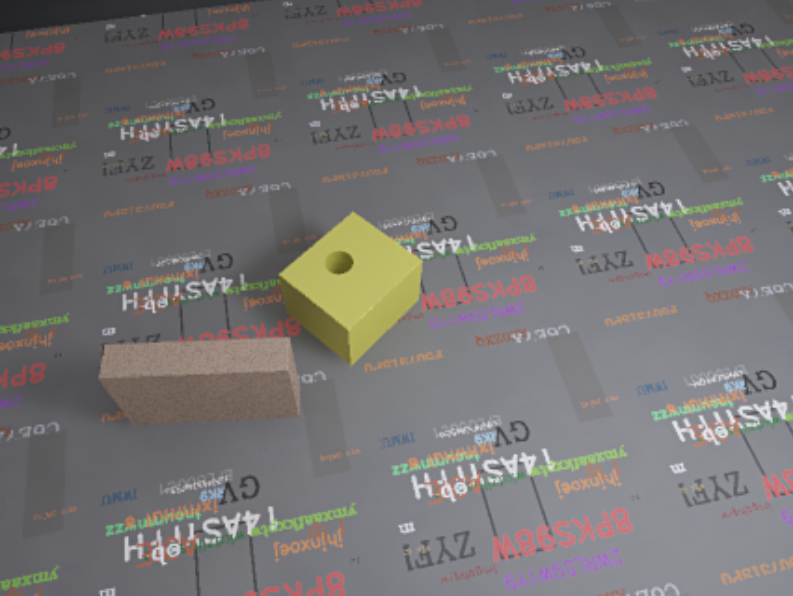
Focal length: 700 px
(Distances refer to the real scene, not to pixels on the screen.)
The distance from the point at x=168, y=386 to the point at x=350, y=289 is 15.4 cm.
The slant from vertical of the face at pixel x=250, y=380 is 1 degree.
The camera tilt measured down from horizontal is 58 degrees.
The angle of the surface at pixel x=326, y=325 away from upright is 1 degree.
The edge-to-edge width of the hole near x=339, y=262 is 2.3 cm.
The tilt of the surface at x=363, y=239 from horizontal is 0 degrees.
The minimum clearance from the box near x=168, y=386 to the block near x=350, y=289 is 4.1 cm.
